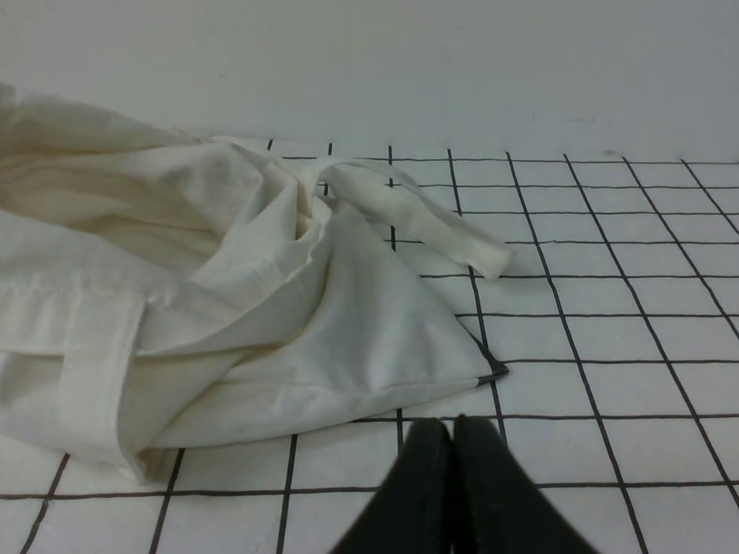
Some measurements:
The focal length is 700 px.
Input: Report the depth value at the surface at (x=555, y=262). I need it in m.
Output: 0.464 m.
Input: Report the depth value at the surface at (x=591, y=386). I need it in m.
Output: 0.370 m.
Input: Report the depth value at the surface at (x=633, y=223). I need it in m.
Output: 0.511 m.
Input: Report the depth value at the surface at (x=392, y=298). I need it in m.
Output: 0.387 m.
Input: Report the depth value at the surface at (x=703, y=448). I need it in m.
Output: 0.337 m.
